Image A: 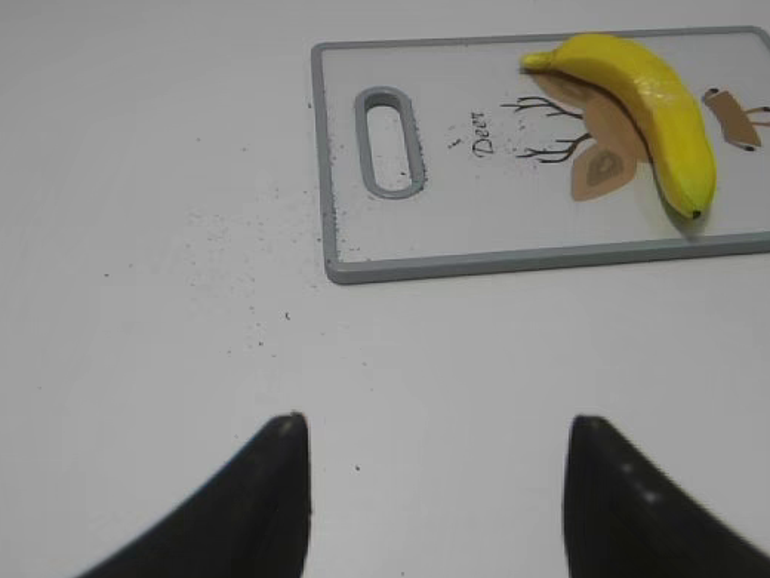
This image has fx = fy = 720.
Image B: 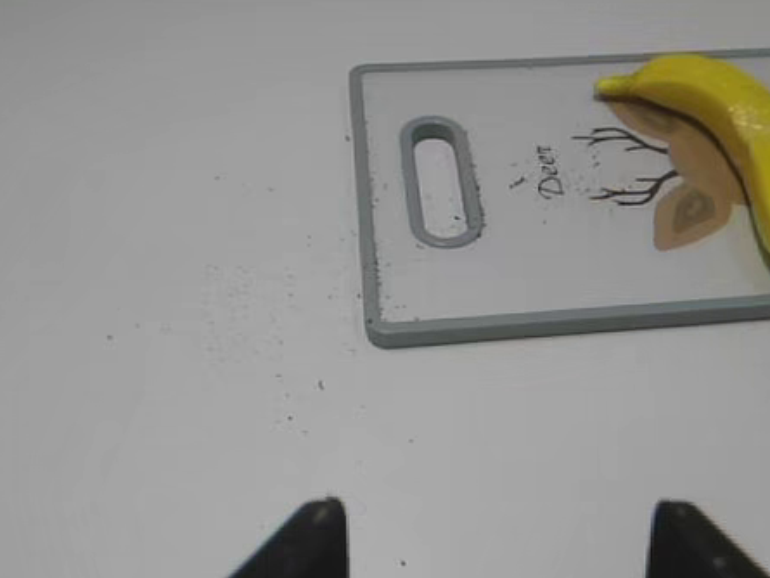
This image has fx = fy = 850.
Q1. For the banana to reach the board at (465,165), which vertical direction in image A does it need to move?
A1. down

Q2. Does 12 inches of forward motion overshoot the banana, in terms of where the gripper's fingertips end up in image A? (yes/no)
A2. no

